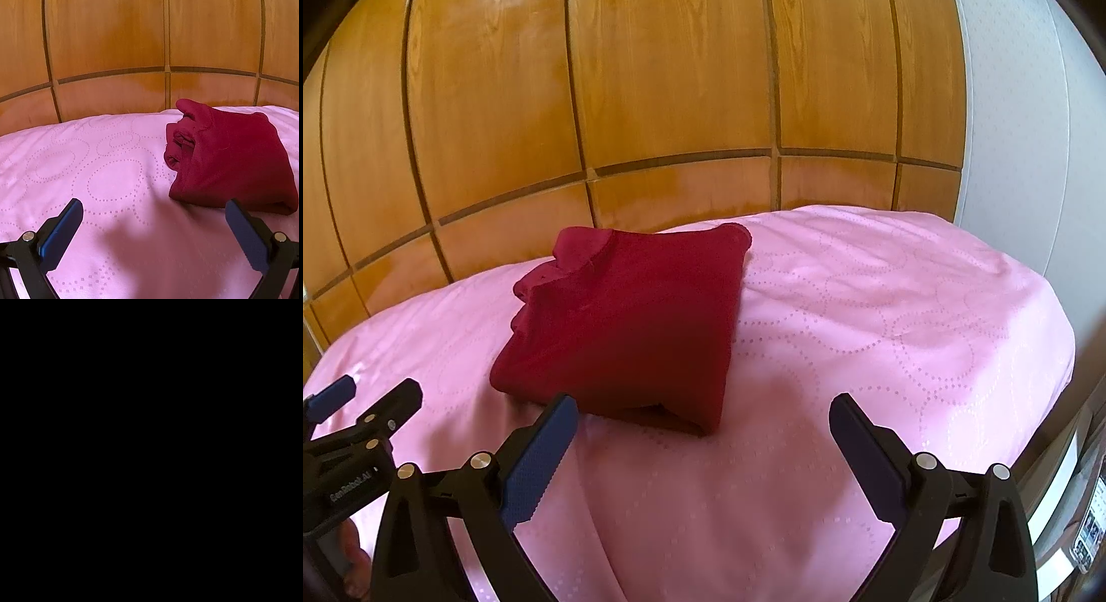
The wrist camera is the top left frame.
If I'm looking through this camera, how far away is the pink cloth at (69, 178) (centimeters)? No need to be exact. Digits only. 29
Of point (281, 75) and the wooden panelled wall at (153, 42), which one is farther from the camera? point (281, 75)
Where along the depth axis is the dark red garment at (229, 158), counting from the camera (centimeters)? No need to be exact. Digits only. 24
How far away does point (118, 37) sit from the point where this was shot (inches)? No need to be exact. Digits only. 17
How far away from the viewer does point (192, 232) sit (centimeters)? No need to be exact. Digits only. 19
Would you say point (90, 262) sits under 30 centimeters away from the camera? yes
